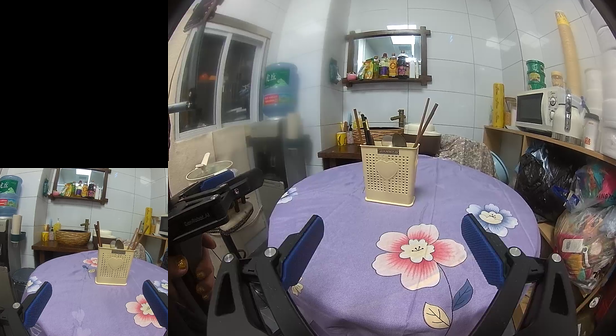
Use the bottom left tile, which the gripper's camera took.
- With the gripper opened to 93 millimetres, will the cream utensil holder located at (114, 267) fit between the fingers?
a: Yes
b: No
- b
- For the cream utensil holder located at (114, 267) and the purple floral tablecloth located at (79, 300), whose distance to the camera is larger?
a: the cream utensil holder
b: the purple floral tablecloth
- a
